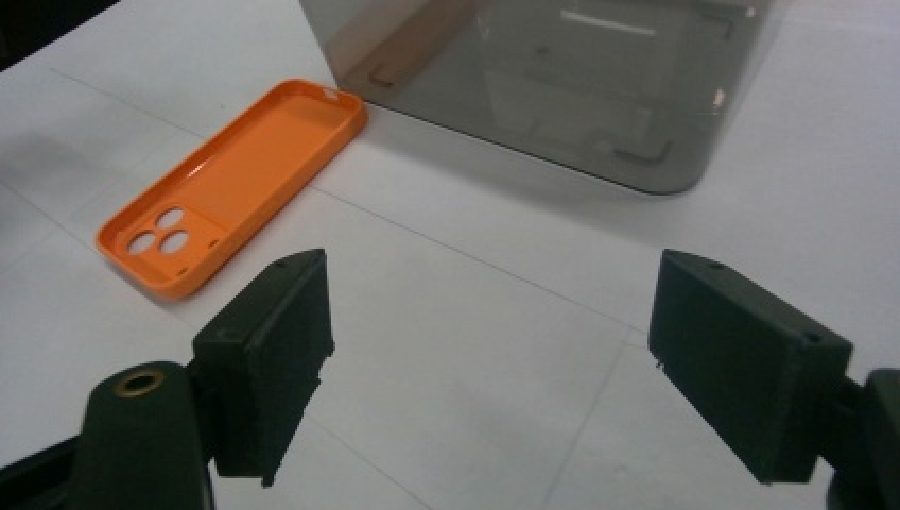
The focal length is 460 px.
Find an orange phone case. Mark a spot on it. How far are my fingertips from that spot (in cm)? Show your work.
Where the fingertips would meet: pixel (485, 281), depth: about 11.2 cm
Orange phone case: pixel (183, 228), depth: about 24.8 cm
Ahead = object depth - fingertip depth = 24.8 - 11.2 = 13.6 cm
Right of the fingertips: about -15.2 cm
Down from the fingertips: about -2.1 cm
Straight-line distance = sqrt(ahead^2 + right^2 + down^2) = sqrt(13.6^2 + (-15.2)^2 + (-2.1)^2) = 20.5 cm
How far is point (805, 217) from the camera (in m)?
0.190
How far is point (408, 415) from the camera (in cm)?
17.3
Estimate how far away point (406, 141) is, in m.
0.260
